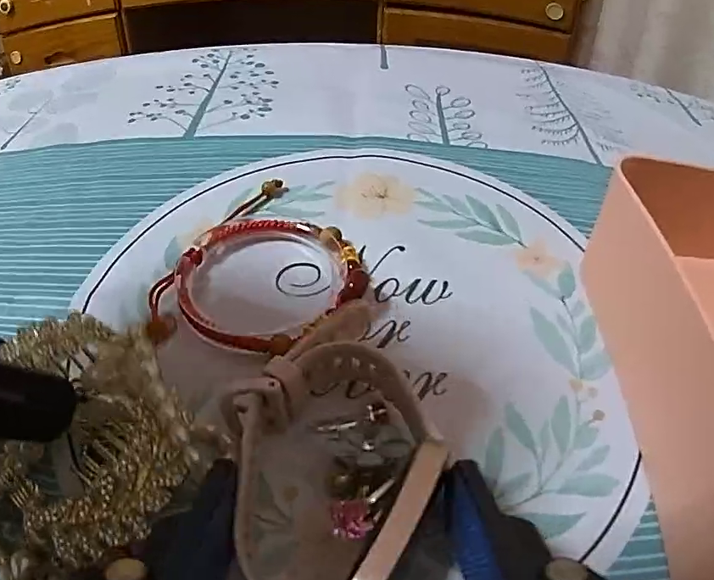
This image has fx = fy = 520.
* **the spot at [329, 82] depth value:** 0.289 metres
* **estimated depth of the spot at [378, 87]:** 0.285 metres
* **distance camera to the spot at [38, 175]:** 0.228 metres
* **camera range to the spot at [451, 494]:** 0.109 metres
